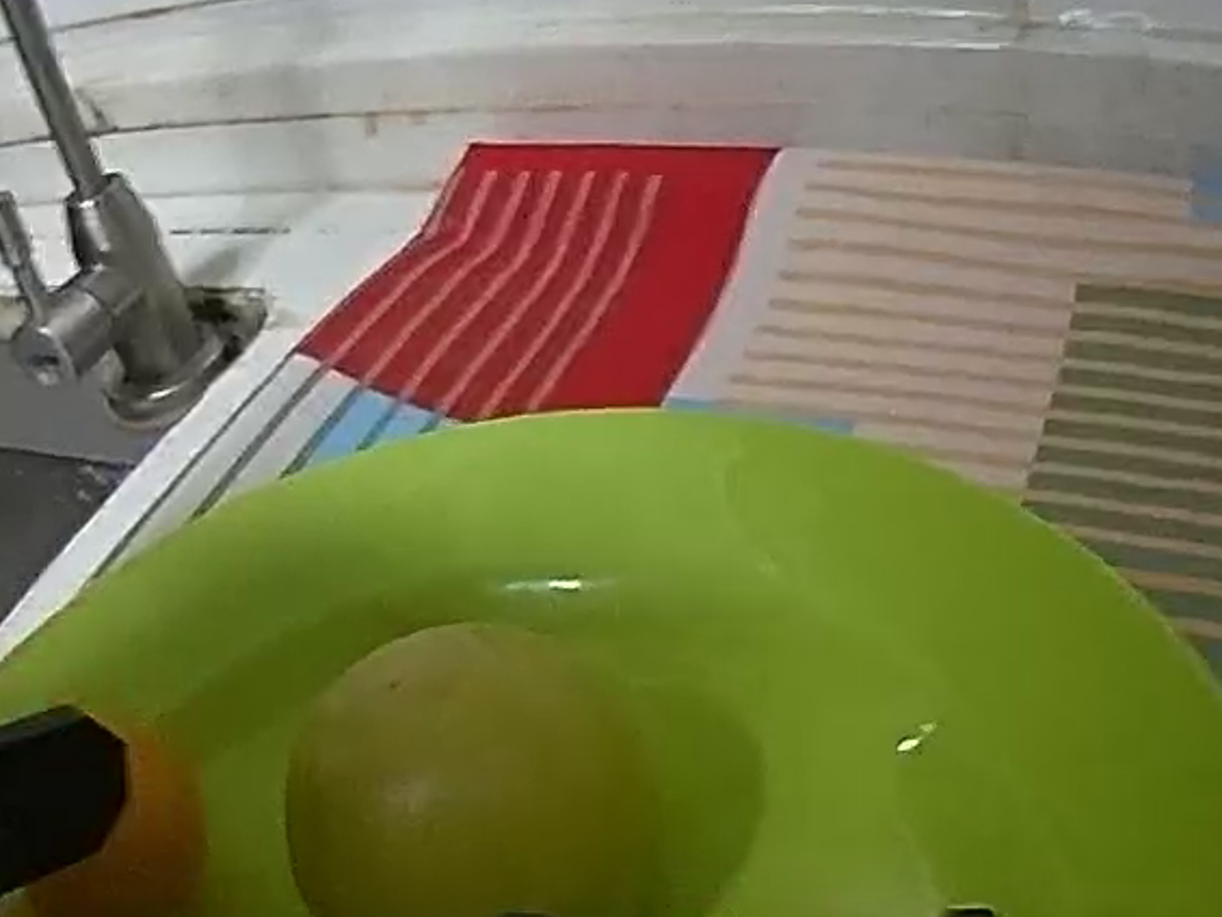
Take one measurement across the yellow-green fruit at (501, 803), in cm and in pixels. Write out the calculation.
Real size ≈ 4.6 cm
Endpoints: (288, 855), (645, 769)
Size in pixels = √((645 − 288)² + (855 − 769)²) = 367 px
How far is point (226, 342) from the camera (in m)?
0.34
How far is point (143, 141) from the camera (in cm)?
39.1
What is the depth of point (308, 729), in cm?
16.1
